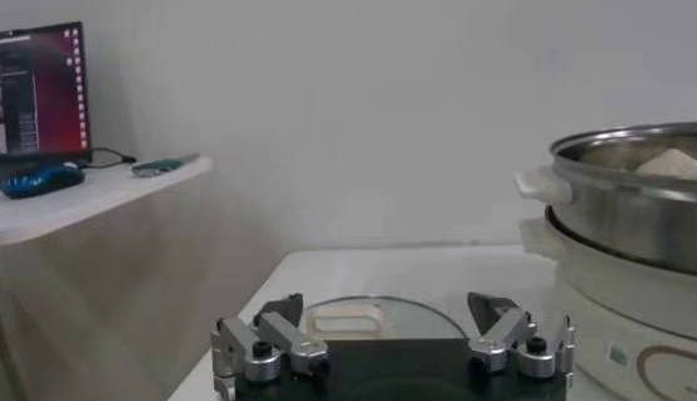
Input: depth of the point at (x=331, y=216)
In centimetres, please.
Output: about 79.8 centimetres
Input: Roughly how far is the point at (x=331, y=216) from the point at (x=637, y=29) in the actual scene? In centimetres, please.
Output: about 58.6 centimetres
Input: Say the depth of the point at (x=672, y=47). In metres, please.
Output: about 0.604 metres
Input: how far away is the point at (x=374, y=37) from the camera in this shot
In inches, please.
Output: about 27.1 inches
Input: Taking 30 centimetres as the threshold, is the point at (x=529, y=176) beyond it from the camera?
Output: yes
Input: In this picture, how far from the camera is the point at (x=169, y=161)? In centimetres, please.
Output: about 64.8 centimetres
